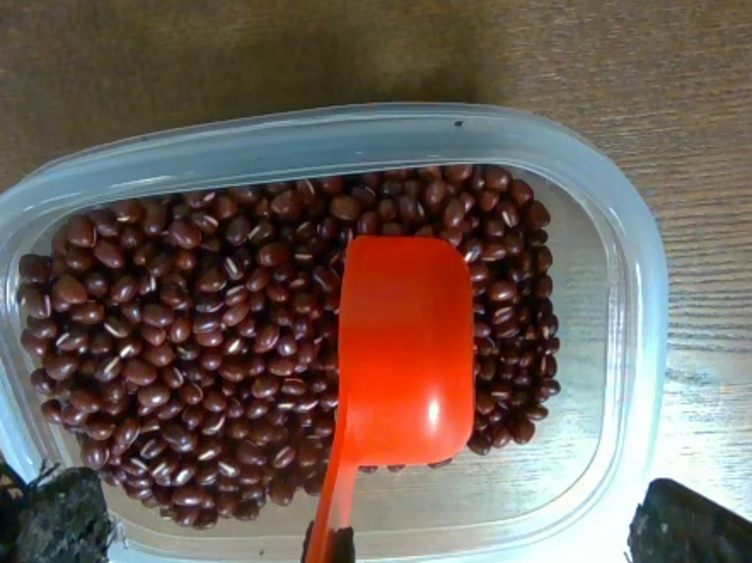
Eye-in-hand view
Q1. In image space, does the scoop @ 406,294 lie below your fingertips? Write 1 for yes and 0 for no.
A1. 0

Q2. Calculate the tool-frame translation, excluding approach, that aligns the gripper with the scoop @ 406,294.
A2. right: 0.006 m and up: 0.021 m

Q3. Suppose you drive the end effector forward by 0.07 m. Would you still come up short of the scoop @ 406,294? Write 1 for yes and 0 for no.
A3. 0

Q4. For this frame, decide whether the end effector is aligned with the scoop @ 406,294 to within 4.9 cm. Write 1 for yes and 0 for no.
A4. 1

